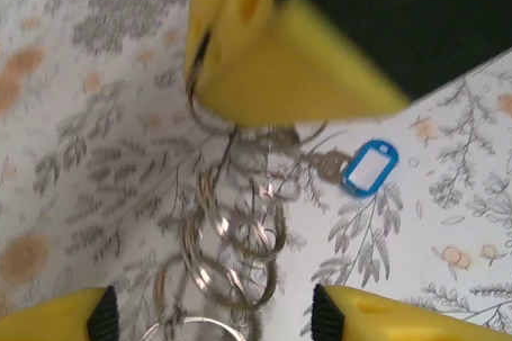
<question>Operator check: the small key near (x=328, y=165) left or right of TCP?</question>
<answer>Right, no doubt.</answer>
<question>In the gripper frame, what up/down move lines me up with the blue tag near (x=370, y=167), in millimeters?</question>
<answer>It's 58 millimeters down.</answer>
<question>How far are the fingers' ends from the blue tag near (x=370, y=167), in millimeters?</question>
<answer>About 204 millimeters straight-line.</answer>
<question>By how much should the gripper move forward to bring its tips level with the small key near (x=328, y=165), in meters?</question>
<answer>About 0.172 meters along the axis.</answer>
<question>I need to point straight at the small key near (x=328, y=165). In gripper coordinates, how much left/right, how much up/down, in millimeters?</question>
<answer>Go 73 millimeters right and 59 millimeters down.</answer>
